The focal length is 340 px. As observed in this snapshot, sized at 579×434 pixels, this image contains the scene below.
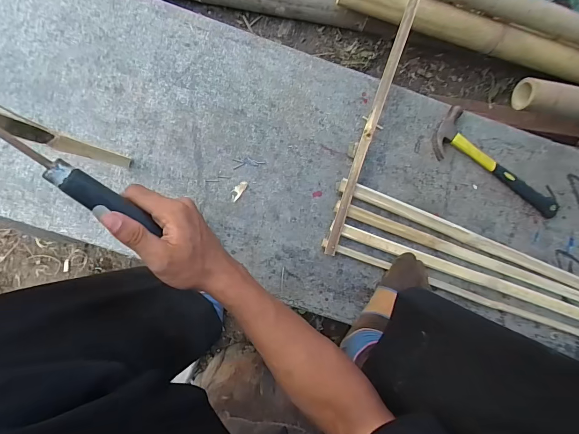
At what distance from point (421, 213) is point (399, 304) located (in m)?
0.214

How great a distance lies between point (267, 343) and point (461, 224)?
0.456 meters

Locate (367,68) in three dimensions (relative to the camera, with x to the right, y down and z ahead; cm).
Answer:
(20.7, -39.5, 89.8)

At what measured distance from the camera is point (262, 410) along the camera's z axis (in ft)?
1.830

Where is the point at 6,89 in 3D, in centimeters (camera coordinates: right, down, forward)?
(-48.3, -21.8, 57.5)

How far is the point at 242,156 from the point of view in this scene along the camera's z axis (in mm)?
607

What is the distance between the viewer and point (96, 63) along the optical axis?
0.592m

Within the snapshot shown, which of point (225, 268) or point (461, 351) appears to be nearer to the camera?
point (225, 268)

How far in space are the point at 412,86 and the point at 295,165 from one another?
52.1cm

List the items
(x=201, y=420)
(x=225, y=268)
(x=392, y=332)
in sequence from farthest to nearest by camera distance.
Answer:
(x=392, y=332)
(x=201, y=420)
(x=225, y=268)

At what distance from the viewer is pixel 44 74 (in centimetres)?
58.4

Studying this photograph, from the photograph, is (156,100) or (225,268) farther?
(156,100)

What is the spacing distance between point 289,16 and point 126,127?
1.758 feet

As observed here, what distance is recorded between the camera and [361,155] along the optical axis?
23.19 inches

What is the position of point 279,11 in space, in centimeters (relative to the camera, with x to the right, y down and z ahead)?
(-2.6, -52.5, 85.9)

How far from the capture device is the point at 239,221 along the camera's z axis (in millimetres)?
601

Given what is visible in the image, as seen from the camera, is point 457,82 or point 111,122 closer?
point 111,122

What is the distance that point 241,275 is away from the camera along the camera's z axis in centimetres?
34.1

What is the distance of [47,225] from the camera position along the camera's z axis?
0.573m

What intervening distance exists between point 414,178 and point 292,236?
0.829 feet

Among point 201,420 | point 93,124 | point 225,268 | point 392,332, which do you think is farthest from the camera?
point 93,124

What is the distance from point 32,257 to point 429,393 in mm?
925

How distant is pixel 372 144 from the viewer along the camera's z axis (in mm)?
627
